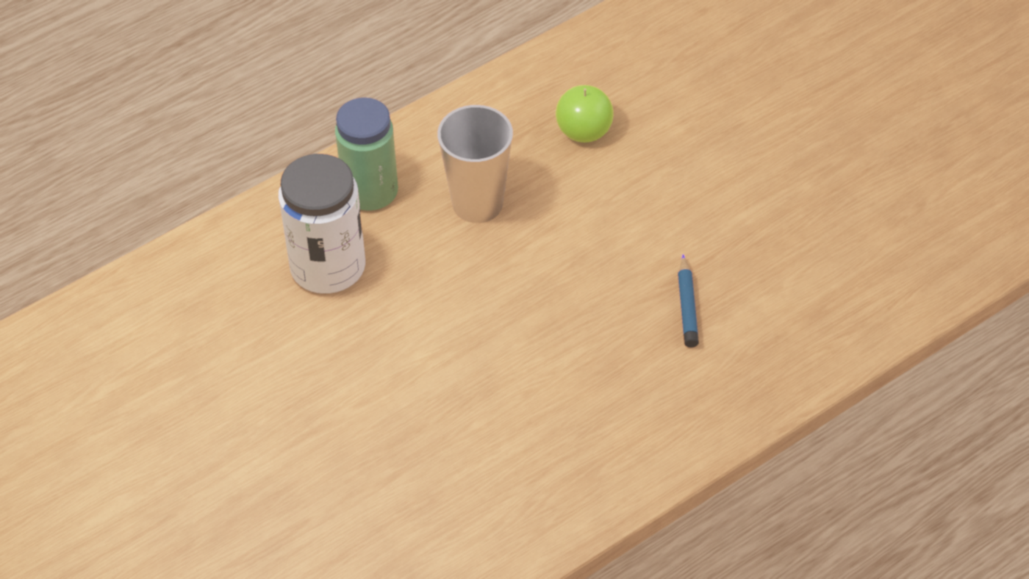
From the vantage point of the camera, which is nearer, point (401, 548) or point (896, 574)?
point (401, 548)

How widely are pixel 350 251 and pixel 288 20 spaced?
1.289 m

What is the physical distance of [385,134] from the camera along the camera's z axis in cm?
220.0

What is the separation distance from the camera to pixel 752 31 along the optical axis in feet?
8.000

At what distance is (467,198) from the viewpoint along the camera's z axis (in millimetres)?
2234

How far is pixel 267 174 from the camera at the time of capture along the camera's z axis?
3.195 metres

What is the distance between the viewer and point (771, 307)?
220.1cm

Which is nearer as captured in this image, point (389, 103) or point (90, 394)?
point (90, 394)

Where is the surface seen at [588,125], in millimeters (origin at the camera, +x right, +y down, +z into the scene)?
(80, -177, 2299)

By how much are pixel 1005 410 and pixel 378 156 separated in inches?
44.34

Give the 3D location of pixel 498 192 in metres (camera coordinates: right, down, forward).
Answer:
(-0.017, -0.102, 2.240)

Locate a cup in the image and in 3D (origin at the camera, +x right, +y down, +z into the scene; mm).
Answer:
[475, 160], at (-39, -132, 2175)

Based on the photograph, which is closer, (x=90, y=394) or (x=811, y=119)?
(x=90, y=394)

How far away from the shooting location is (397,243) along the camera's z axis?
2257mm

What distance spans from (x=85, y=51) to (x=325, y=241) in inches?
52.88

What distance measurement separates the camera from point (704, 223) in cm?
226.9

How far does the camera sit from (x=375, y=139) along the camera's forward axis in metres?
2.193

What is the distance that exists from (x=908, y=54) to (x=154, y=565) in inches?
40.43
